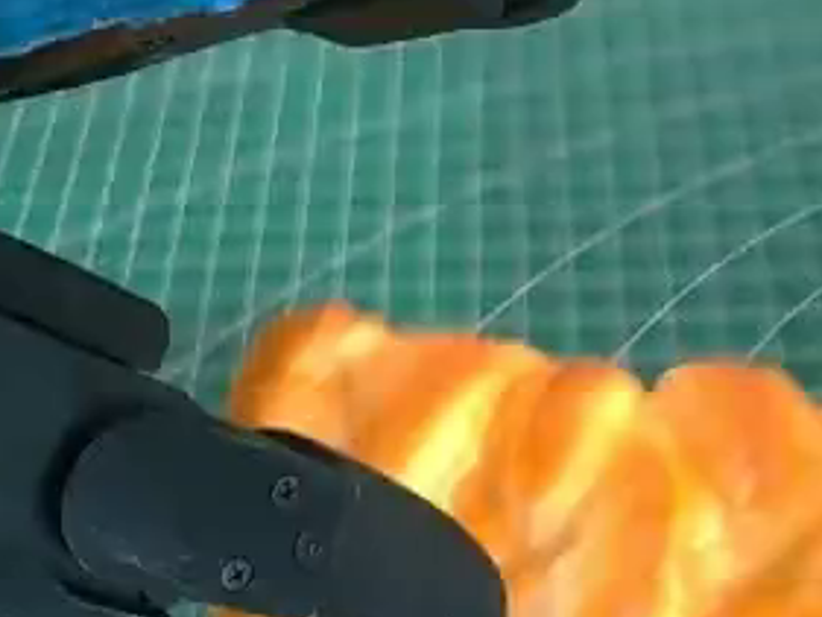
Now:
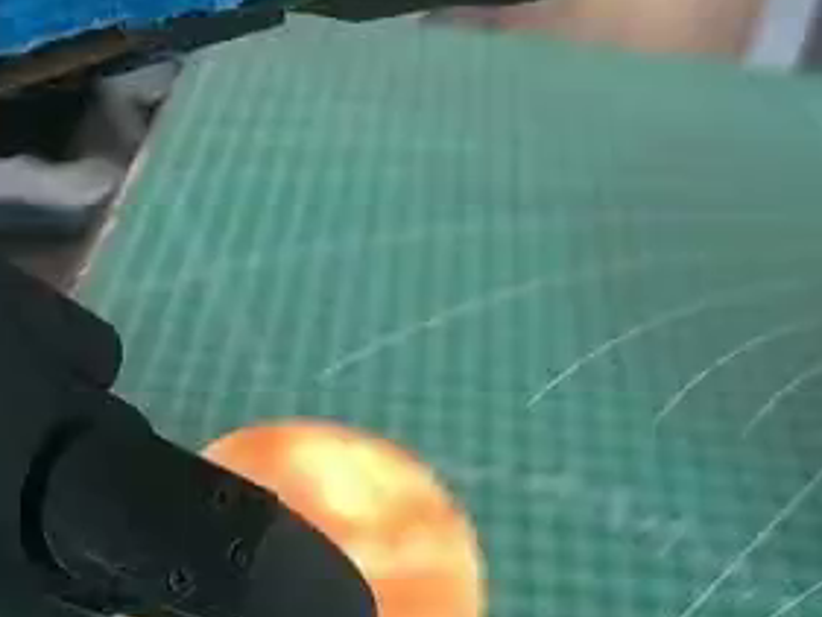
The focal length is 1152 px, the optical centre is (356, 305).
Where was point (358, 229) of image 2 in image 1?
[177, 172]
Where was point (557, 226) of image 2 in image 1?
[456, 108]
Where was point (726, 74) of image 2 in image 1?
out of view
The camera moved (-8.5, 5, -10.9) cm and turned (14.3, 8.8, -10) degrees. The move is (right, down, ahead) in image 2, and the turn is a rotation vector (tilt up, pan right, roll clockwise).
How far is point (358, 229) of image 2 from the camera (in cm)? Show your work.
Match in image 1: (177, 172)
Lens distortion: small
Without the rotation = (177, 172) rotated by (-14.3, -8.8, 10) degrees = (-8, 414)
Parallax in x = -8 - 358 = -366 px
Pixels from centre = -8 - 356 = -364 px
Depth = (focal length × move right - pixels from centre × move ahead) / parallax = (1152 × (-8.5) - (-364) × (-10.9)) / (-366) = (-9792 - 3967.6) / (-366) = -13759.6 / (-366) = 37.6 cm
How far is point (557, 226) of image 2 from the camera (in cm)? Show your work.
Match in image 1: (456, 108)
Lens distortion: small
Without the rotation = (456, 108) rotated by (-14.3, -8.8, 10) degrees = (286, 402)
Parallax in x = 286 - 557 = -271 px
Pixels from centre = 286 - 356 = -70 px
Depth = (focal length × move right - pixels from centre × move ahead) / parallax = (1152 × (-8.5) - (-70) × (-10.9)) / (-271) = (-9792 - 763) / (-271) = -10555 / (-271) = 38.9 cm
